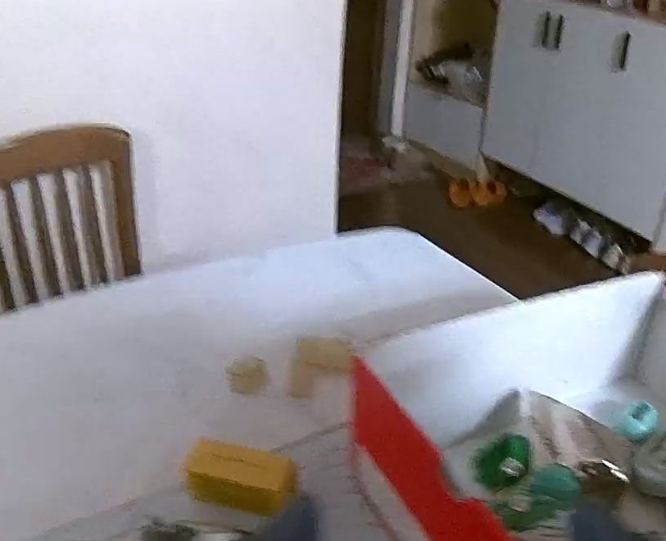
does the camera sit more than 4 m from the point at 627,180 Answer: No.
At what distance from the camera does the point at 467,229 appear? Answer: 2.53 m.
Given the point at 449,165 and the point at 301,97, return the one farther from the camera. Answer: The point at 449,165.
